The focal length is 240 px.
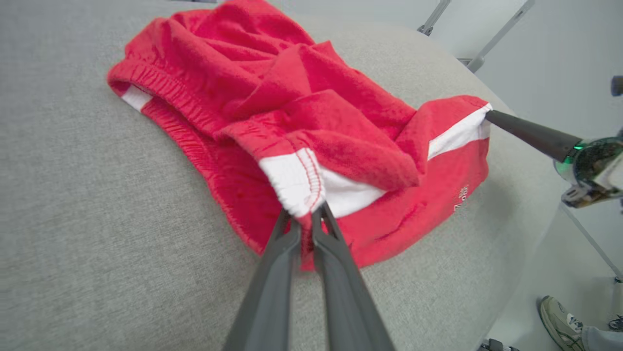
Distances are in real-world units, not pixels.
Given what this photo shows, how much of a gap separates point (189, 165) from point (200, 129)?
26 millimetres

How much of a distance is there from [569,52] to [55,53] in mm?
1415

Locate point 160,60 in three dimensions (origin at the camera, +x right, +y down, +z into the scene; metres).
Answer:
(-0.101, -0.074, 0.156)

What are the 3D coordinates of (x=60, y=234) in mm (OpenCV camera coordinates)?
(-126, 32, 115)

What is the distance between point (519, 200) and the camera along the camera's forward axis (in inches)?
11.67

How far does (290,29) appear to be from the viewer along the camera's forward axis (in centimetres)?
19.2

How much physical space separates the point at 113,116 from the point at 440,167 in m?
0.258

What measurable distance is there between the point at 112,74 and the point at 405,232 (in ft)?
0.719

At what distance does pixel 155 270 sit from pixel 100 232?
0.036 m

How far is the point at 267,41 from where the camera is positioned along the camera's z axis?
0.180 m

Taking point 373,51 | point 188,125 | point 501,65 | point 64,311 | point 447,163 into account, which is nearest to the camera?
point 64,311

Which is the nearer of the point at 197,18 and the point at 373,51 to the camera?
the point at 197,18

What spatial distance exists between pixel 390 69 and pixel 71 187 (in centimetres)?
37.7

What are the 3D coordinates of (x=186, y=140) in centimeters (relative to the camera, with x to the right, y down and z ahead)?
(-8.1, -2.0, 15.5)

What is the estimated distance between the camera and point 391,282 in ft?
0.564

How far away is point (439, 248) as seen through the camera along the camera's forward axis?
0.673 feet

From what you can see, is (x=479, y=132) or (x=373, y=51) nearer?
(x=479, y=132)

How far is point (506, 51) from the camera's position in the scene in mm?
1012

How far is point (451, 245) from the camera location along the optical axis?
0.699 ft

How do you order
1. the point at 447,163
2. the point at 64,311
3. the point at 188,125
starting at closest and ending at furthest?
the point at 64,311 → the point at 188,125 → the point at 447,163

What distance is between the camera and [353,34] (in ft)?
1.273

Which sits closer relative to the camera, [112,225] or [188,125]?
[112,225]

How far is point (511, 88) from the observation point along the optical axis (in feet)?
3.387
